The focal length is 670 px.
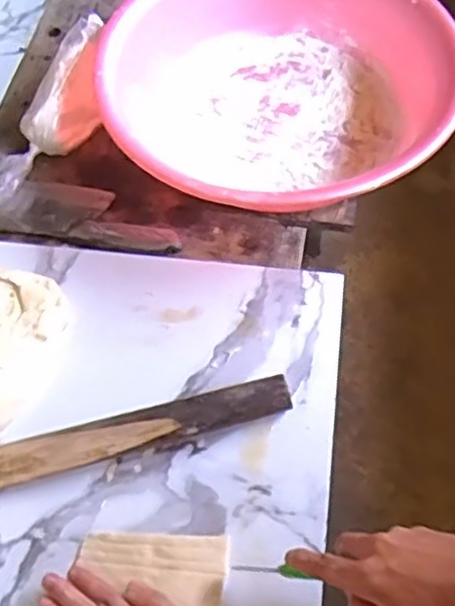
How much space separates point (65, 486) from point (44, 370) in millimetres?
107

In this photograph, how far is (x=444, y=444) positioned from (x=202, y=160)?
0.985 metres

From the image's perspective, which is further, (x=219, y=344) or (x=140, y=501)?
(x=219, y=344)

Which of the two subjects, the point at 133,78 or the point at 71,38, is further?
the point at 133,78

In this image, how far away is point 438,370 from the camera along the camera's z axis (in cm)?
160.2

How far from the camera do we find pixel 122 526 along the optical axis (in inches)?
24.60

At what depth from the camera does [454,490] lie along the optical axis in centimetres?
145.2

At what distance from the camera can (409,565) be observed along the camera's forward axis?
473 millimetres

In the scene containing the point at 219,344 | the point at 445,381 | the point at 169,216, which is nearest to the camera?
the point at 219,344

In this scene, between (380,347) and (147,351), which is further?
(380,347)

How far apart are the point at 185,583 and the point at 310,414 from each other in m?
0.179

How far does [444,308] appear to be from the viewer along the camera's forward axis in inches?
66.64

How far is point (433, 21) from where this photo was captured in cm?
76.9

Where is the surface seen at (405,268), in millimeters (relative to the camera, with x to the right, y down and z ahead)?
(465, -90, 1725)

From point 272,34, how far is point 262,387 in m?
0.540

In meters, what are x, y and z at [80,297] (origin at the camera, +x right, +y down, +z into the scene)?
(-0.153, -0.008, 0.725)

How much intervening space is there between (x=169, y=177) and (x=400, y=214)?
3.953 feet

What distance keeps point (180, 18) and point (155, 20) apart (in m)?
0.035

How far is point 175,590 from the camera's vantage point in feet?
1.930

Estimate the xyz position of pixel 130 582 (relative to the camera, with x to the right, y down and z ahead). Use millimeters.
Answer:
(-78, 227, 592)

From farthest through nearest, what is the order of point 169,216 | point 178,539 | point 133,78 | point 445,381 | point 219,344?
point 445,381 > point 133,78 > point 169,216 > point 219,344 > point 178,539

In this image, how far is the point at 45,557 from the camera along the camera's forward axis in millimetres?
616

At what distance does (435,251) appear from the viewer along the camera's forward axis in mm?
1748
